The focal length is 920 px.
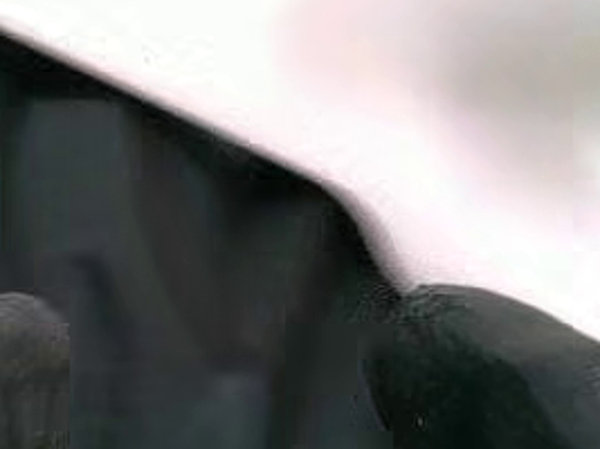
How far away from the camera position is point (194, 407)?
0.161 m

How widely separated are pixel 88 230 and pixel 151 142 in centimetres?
3.2

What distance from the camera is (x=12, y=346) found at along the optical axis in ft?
0.270

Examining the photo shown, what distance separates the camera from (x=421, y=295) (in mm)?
99

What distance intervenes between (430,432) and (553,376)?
19mm

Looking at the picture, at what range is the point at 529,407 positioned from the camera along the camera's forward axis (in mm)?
73

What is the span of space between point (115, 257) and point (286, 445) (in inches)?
2.01

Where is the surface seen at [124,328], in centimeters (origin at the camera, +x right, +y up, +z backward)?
(-3.3, -2.0, -16.9)

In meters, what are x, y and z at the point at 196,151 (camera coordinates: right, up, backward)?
(-0.024, 0.017, -0.209)

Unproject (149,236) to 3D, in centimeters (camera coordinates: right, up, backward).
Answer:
(-3.1, -0.3, -18.8)

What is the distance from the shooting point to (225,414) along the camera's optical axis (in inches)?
6.40

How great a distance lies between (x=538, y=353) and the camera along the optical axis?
0.251 feet

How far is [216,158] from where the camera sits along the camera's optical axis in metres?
0.208

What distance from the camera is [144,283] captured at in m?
0.178

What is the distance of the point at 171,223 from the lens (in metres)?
0.192

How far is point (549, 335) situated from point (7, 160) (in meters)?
0.148
